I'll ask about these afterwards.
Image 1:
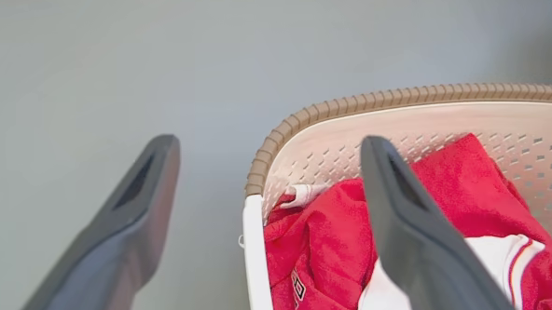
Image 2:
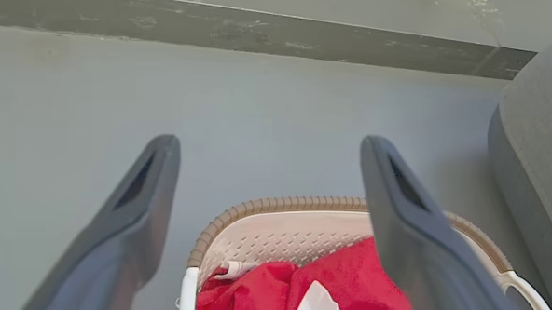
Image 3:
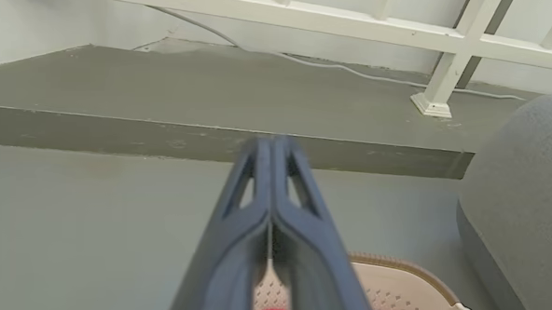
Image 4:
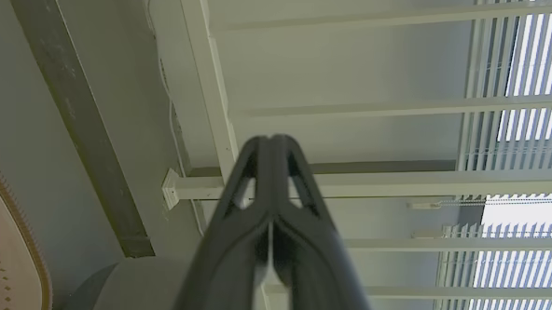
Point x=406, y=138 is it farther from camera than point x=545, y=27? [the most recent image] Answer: yes
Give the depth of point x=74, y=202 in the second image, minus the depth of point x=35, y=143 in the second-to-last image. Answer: -0.270 meters
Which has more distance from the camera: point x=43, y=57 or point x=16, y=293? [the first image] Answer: point x=43, y=57
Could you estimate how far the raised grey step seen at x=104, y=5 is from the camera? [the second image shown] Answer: 0.532 meters
